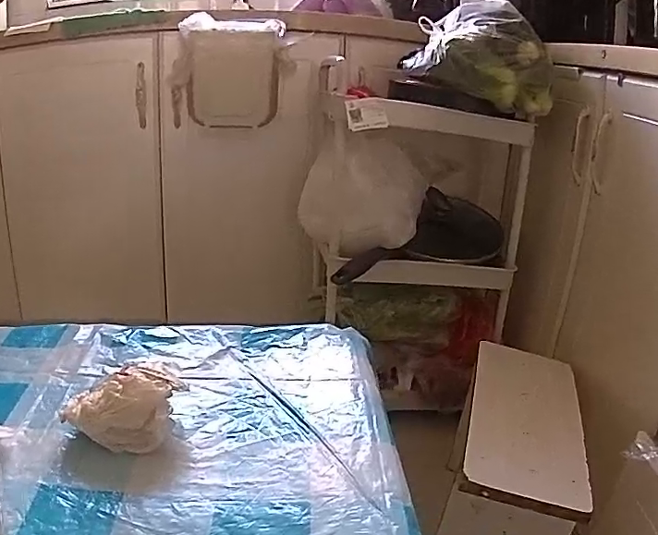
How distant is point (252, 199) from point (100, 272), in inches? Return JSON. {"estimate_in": 15.3}
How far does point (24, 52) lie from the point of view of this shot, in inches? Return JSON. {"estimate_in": 40.9}
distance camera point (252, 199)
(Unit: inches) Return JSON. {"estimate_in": 46.6}
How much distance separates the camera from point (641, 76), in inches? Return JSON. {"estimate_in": 28.6}
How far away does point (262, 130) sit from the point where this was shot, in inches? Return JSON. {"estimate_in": 44.7}
